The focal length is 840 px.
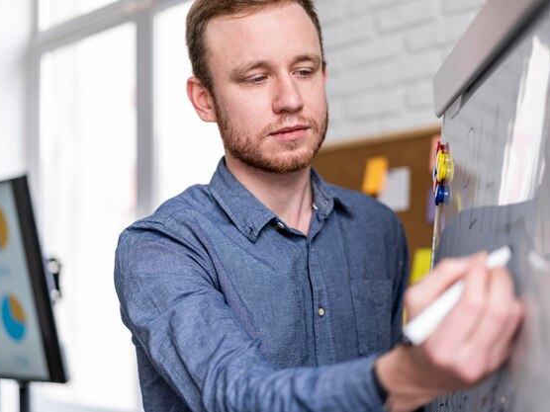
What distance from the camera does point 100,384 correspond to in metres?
3.91

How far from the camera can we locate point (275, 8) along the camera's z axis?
1.21 m

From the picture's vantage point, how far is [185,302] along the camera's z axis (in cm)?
89

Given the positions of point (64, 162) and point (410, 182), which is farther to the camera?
point (64, 162)

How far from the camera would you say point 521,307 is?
0.55 meters

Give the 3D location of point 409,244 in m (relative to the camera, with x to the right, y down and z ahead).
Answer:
(0.35, 0.10, 2.21)

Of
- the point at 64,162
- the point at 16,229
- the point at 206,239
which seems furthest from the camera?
the point at 64,162

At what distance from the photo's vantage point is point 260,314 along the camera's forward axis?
1160 millimetres

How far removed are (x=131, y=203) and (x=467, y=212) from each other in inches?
119

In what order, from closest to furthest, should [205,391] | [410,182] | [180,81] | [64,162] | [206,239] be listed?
[205,391] < [206,239] < [410,182] < [180,81] < [64,162]

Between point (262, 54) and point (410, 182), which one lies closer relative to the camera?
point (262, 54)

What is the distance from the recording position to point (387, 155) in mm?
2266

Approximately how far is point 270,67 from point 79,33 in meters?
3.09

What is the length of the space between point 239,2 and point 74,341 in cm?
313

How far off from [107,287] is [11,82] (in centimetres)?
123

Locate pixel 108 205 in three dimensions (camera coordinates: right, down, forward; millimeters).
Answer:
(-770, -5, 3881)

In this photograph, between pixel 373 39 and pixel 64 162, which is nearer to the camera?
pixel 373 39

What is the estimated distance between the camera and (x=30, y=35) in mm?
4359

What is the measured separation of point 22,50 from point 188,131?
1.42m

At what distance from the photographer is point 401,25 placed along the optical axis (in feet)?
7.47

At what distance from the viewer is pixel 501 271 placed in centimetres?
55

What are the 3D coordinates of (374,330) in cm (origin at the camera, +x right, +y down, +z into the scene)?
(16, 20, 134)

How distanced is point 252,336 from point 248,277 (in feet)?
0.29
